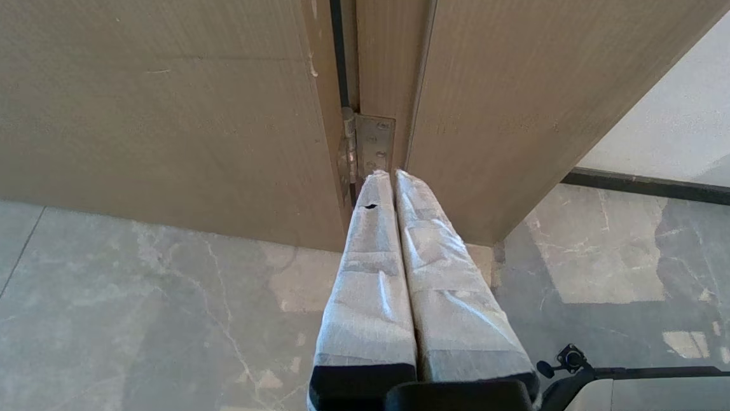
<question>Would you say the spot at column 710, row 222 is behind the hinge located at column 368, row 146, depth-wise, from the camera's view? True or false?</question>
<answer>True</answer>
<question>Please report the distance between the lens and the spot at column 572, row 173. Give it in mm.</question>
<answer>It's roughly 776 mm from the lens.</answer>
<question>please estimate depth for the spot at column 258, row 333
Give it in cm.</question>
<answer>I'd estimate 68.0 cm.</answer>
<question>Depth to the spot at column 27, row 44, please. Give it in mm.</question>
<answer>About 304 mm from the camera.</answer>
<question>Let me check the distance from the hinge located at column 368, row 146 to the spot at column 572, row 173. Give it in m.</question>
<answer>Around 0.470 m.</answer>
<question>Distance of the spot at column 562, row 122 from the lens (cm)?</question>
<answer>Roughly 38.5 cm from the viewpoint.</answer>
